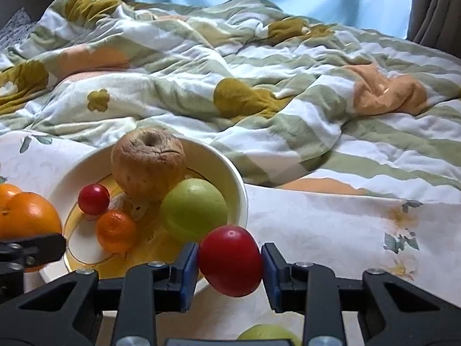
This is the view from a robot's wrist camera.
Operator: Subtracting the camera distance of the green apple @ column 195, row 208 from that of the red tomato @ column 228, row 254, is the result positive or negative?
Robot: Negative
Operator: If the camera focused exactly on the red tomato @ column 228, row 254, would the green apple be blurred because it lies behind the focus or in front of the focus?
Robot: Behind the focus
